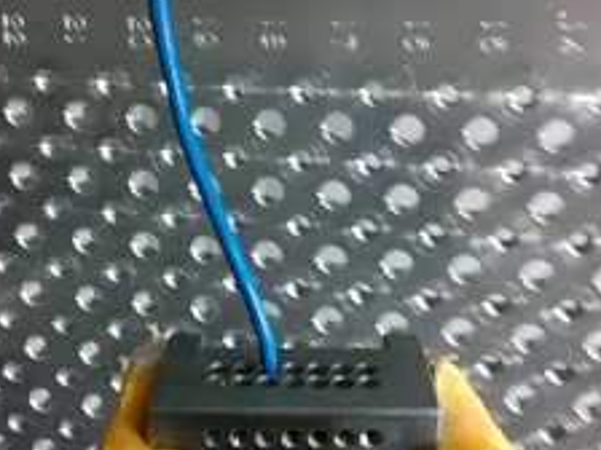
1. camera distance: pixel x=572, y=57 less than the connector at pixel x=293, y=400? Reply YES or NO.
NO
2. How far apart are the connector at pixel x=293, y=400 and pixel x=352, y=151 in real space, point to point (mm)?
133 millimetres
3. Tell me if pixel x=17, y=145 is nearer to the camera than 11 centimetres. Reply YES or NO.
NO
